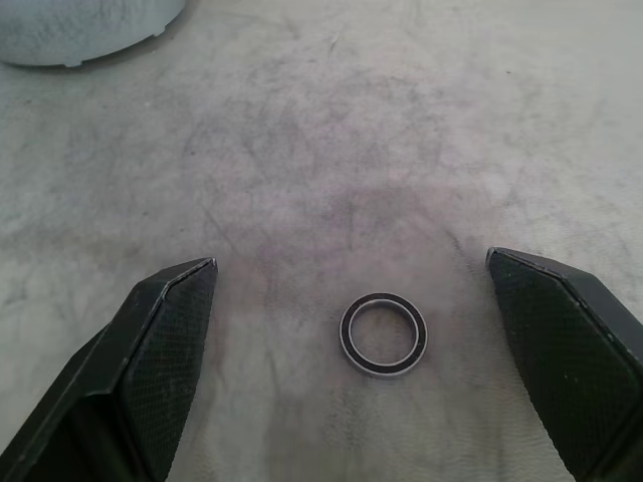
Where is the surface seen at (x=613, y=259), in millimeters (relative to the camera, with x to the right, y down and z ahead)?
(80, 5, 105)

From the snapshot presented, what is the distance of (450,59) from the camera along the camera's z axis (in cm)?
15.2

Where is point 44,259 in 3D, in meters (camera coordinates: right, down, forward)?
(-0.078, 0.006, 0.111)

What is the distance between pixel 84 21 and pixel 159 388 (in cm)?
14.3

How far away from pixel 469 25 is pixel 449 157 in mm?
76

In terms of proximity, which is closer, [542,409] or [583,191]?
[542,409]

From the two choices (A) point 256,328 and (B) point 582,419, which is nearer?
(B) point 582,419

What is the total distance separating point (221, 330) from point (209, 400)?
1.6cm

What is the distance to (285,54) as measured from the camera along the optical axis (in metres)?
0.157

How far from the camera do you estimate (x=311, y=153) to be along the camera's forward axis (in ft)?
0.422

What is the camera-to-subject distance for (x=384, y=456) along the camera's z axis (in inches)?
3.28

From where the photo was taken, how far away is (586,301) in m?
0.068

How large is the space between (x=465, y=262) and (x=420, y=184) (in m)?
0.028

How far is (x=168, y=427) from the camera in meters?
0.069

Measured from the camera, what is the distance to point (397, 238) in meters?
0.111

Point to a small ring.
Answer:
(383, 332)

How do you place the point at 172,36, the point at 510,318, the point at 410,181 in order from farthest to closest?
the point at 172,36, the point at 410,181, the point at 510,318

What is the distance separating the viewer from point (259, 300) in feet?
0.336
